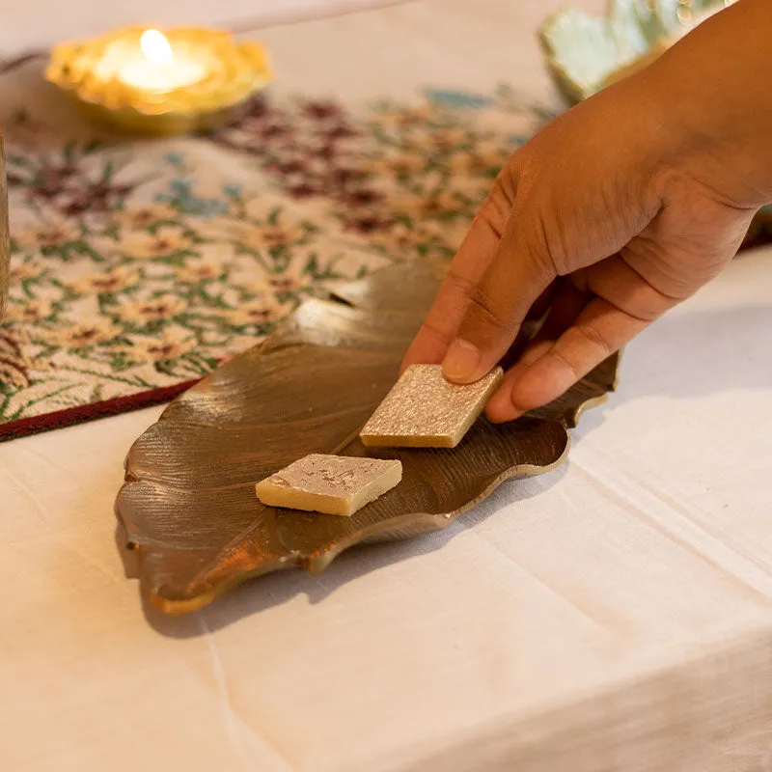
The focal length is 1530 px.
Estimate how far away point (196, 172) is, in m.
0.81
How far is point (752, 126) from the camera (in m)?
0.55
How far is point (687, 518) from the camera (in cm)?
53.7
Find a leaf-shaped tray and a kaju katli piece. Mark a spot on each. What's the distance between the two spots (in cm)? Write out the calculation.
Leaf-shaped tray: pixel (301, 419), depth ≈ 57.5 cm
Kaju katli piece: pixel (330, 483), depth ≈ 51.2 cm
Offset in the image plane ≈ 2.4 cm
Depth offset = 57.5 - 51.2 = 6.3 cm
Straight-line distance = √(offset in the image plane² + depth offset²) = √(2.4² + 6.3²) = 6.7 cm
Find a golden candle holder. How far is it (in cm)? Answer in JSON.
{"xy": [161, 77], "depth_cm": 82.2}
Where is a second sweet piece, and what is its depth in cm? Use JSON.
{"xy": [428, 409], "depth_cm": 55.8}
